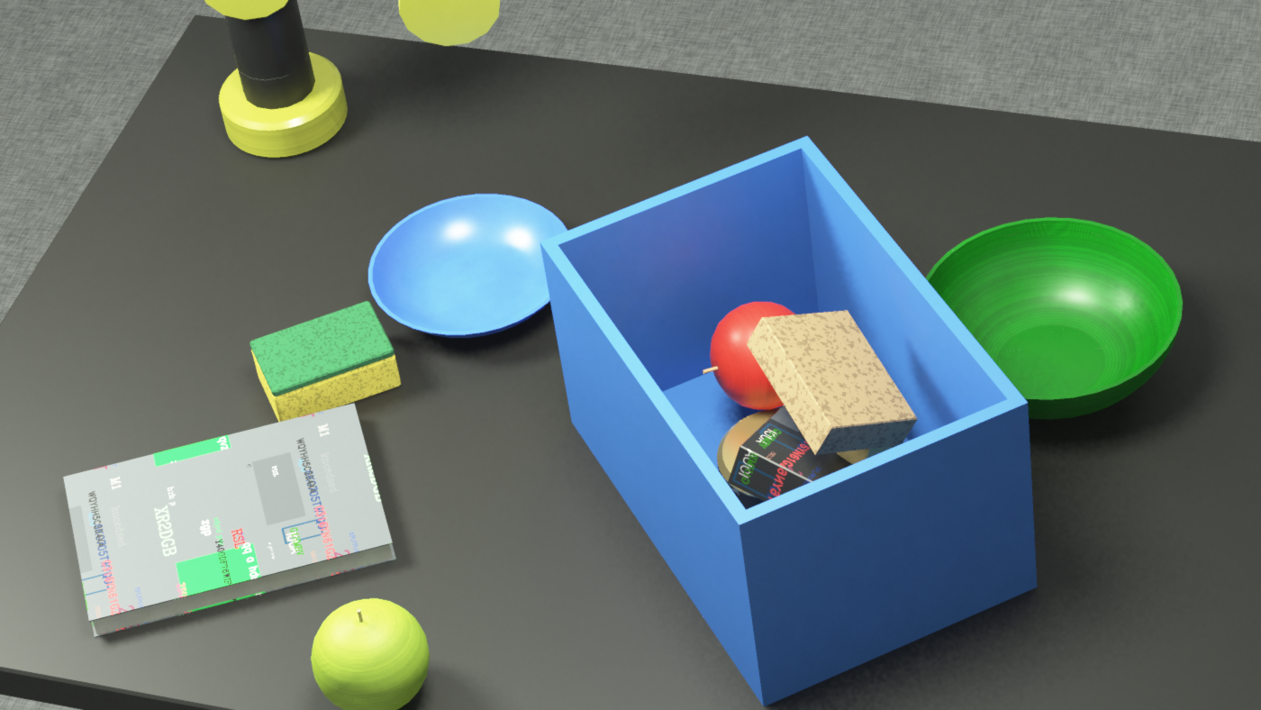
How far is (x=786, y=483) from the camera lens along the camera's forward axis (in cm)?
226.0

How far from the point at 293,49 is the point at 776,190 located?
0.46m

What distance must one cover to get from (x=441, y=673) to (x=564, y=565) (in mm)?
118

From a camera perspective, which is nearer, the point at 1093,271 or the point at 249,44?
the point at 1093,271

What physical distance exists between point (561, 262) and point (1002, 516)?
0.34 meters

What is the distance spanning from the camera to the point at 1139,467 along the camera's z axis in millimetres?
2354

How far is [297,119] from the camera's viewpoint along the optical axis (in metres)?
2.67

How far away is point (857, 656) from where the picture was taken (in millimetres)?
2251

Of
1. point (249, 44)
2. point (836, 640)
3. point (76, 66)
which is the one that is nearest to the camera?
point (836, 640)

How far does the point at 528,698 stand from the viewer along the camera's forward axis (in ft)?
7.44

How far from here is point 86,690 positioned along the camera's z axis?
232.6 centimetres

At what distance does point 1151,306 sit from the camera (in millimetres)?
2424

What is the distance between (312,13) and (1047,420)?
2050 millimetres

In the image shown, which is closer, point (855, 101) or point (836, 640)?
point (836, 640)

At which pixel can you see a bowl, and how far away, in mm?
(1064, 309), 2463 mm

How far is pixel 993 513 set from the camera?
2.22 metres

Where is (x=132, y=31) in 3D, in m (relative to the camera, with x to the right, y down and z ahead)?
(-0.609, -0.395, 4.292)

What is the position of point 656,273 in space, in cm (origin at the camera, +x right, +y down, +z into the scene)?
(1.7, -5.5, 238.1)
